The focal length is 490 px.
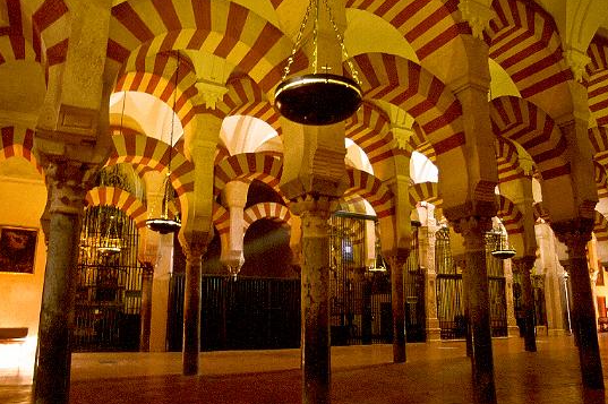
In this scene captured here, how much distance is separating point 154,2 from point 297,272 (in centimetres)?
871

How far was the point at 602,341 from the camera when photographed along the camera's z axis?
14117 millimetres

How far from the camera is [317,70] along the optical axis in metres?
3.66

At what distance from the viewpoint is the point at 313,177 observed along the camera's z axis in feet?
13.0

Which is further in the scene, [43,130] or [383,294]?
[383,294]

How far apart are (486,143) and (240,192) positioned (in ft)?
26.2

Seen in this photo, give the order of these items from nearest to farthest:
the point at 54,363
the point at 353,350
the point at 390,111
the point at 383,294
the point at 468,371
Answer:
the point at 54,363 → the point at 468,371 → the point at 390,111 → the point at 353,350 → the point at 383,294

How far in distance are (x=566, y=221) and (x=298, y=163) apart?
4204 mm

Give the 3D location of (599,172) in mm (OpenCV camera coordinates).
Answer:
(6284, -627, 10709)

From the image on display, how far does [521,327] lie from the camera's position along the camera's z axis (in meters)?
16.4

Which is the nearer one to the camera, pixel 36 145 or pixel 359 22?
pixel 36 145

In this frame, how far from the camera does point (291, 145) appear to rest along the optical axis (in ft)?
14.0

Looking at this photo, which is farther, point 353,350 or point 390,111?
point 353,350

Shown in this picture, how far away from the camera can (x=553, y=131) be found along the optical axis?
21.6 ft

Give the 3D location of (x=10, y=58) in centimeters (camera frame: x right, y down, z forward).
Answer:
(-365, -179, 604)

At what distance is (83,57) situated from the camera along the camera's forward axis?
3357mm

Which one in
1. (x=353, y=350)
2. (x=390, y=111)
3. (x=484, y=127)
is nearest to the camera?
(x=484, y=127)

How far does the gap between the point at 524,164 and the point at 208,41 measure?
802 centimetres

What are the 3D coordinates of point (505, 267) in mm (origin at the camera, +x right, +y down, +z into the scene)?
(6565, 2141, 16327)

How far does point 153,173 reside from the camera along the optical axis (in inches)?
457

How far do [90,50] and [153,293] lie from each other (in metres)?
8.87

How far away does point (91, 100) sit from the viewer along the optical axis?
10.9 feet

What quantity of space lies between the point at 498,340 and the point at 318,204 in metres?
12.6
